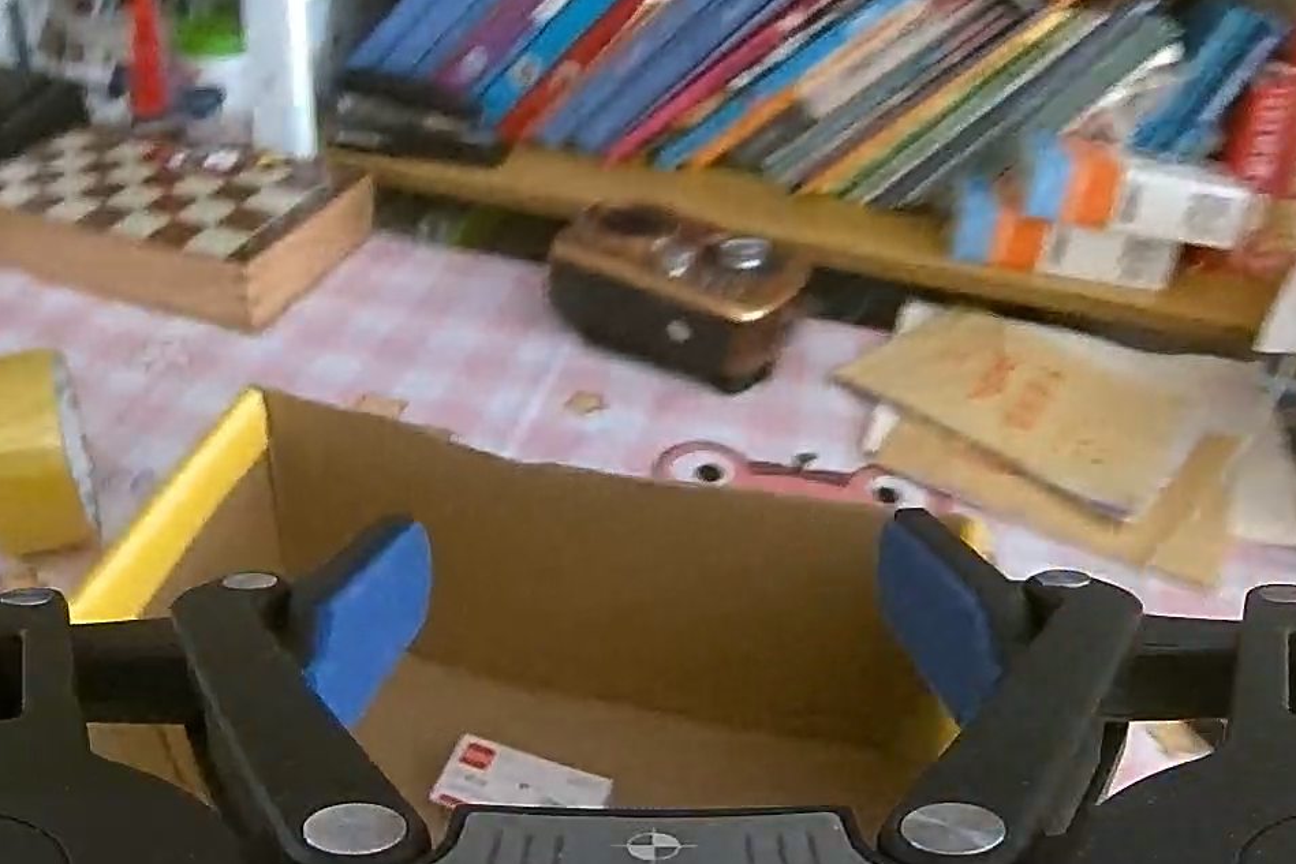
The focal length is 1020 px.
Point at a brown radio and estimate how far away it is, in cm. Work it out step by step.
Position in the image: (675, 298)
Edge pixels: (551, 245), (790, 331)
Apparent size = √((790 − 551)² + (331 − 245)²) = 254 px
Physical size ≈ 14.0 cm
Depth = focal length × physical size ÷ apparent size = 1020 × 14.0 ÷ 254 = 56.2 cm
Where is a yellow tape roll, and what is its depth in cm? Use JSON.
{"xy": [27, 448], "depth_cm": 35.2}
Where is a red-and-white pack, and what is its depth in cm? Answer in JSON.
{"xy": [518, 774], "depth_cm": 30.9}
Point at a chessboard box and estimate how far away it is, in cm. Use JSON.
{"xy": [165, 201], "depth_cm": 59.6}
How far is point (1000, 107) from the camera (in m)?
0.63
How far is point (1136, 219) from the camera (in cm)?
57.9
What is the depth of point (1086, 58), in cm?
60.0
